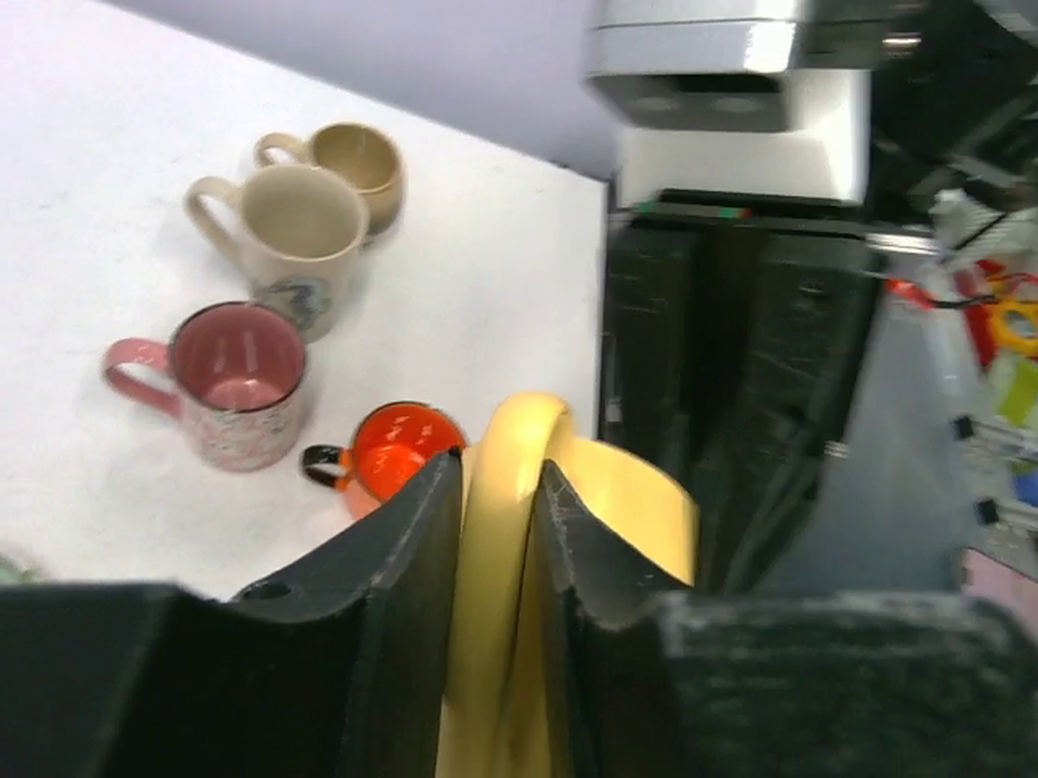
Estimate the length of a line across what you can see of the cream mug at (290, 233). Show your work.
True size ≈ 10.5 cm
Endpoints: (242, 272), (351, 186)
Size in pixels = √((351 − 242)² + (272 − 186)²) = 139 px
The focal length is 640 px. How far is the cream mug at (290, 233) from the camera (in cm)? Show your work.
Depth = focal length × true size ÷ size in pixels = 640 × 10.5 ÷ 139 = 48.3 cm
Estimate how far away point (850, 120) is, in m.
0.15
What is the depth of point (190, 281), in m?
0.56
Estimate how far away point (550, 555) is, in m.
0.09
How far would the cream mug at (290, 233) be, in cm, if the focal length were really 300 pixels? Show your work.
Depth = focal length × true size ÷ size in pixels = 300 × 10.5 ÷ 139 = 22.7 cm
